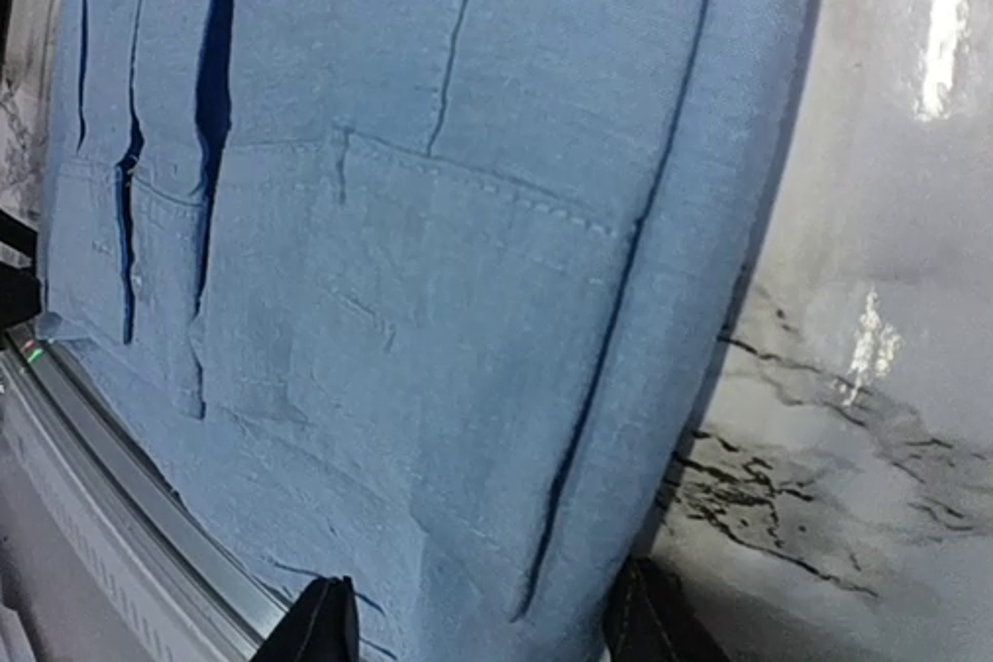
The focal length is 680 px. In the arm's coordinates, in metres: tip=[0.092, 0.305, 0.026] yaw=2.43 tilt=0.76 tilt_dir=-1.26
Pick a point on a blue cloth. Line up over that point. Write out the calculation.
Blue cloth: at (409, 187)
Spot straight below the gripper: (485, 601)
Error right in the picture: about -0.015 m
Error up in the picture: about 0.064 m
Picture right, in the arm's axes = (cos(yaw), sin(yaw)) = (cos(2.43), sin(2.43)) = (-0.757, 0.653)
Picture up, in the arm's axes = (-sin(yaw), cos(yaw)) = (-0.653, -0.757)
Move = error right * picture right + error up * picture up = -0.015 * (-0.757, 0.653) + 0.064 * (-0.653, -0.757) = (-0.030, -0.058) m
New position = tip + move = (0.092, 0.305) + (-0.030, -0.058) = (0.062, 0.247) m
Distance to move = sqrt((-0.030)^2 + (-0.058)^2) = 0.065 m
Lined up before the move (within 0.02 m)? 0.065 >= 0.02, so no
